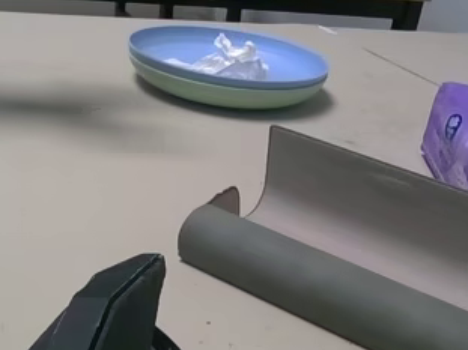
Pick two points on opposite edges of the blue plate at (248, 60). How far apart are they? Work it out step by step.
Physical size ≈ 18.2 cm
Edges: (129, 42), (327, 73)
Size in the image = sqrt((327 - 129)^2 + (73 - 42)^2) = 200 px
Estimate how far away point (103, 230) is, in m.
0.306
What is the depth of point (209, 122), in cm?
47.2
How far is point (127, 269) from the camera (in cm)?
11.3
